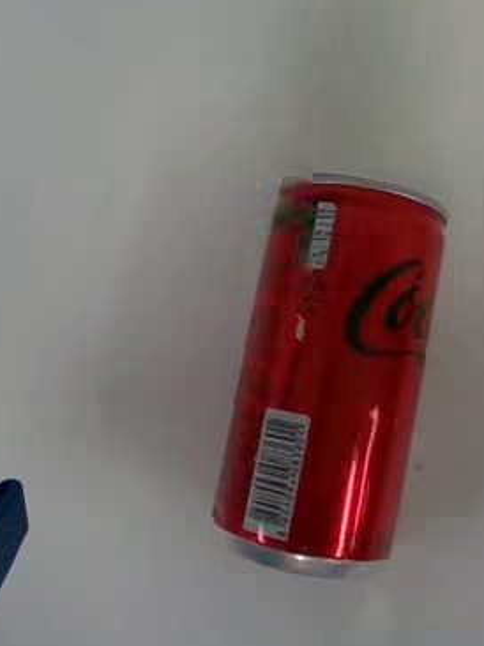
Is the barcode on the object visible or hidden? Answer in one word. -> Visible
Find the distance between the spot at [285, 200] and the camera. Roughly is fine. -> ~201 mm
Give the depth of the red cola can at [329, 371] relative to the camera. Roughly is fine. -> ~180 mm
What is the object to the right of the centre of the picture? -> It is a red cola can with black lettering.
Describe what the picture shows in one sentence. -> A red cola can with a barcode on its side is on a plain greyish-white surface, with part of a dark blue object at the left edge.
What is the distance between the camera and the spot at [128, 94]? Roughly is fine. -> ~251 mm
